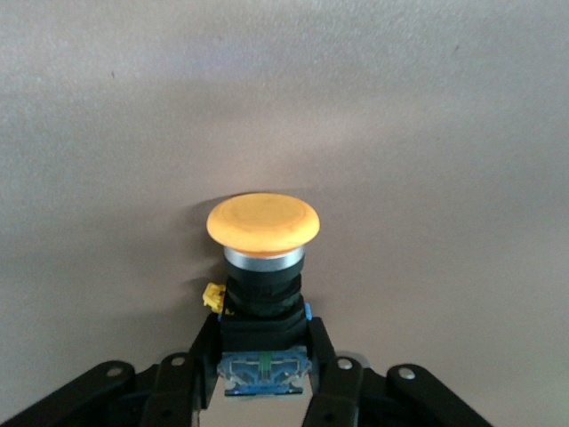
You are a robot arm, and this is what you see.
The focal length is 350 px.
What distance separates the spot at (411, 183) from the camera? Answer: Around 5.7 in
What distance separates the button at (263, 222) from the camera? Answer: Around 4.6 in
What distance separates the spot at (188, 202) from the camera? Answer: Around 5.1 in
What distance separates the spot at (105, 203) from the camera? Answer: Around 4.9 in
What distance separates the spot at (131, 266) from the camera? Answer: Around 5.4 in
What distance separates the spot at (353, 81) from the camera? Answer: Around 4.9 in
